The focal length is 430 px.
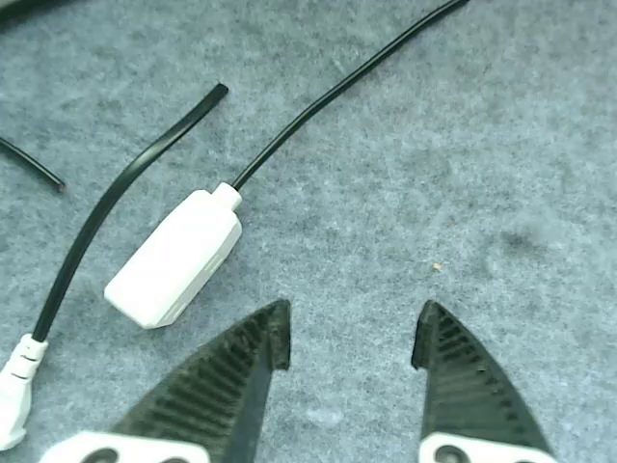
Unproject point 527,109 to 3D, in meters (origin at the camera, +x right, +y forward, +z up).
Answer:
(0.088, 0.186, 0.052)

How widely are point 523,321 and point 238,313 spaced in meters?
0.114

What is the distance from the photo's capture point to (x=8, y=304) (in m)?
0.170

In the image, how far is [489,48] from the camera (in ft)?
0.615

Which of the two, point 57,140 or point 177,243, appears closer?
point 177,243

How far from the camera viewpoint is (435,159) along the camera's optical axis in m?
0.182

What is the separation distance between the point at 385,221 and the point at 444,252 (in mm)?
27

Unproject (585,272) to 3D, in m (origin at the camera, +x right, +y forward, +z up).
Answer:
(0.109, 0.179, -0.017)

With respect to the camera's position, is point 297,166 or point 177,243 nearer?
point 177,243

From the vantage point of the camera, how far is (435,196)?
18.1 centimetres

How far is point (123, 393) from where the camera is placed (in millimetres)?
169

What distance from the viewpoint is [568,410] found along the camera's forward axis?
174mm

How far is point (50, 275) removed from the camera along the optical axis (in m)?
0.172

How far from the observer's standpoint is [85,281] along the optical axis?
171 mm

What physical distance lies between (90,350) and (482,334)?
15.5cm

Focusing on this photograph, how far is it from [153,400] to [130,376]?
9.5 cm

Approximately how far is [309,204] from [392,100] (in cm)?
5.7

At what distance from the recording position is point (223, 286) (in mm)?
174

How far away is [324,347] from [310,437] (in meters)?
0.035

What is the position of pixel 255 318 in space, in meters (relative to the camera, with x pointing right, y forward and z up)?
(-0.017, 0.117, -0.023)
